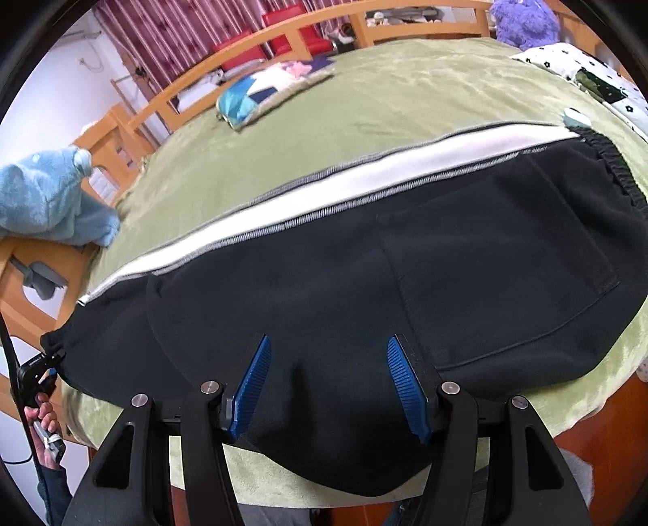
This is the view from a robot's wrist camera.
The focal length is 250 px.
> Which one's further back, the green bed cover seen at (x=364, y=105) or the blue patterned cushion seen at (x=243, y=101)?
the blue patterned cushion
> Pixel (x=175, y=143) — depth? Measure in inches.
approx. 31.0 in
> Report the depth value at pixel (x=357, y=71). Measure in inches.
approx. 21.4 in
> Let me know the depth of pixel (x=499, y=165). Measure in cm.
approx. 17.5 cm
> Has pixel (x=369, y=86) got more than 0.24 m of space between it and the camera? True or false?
true
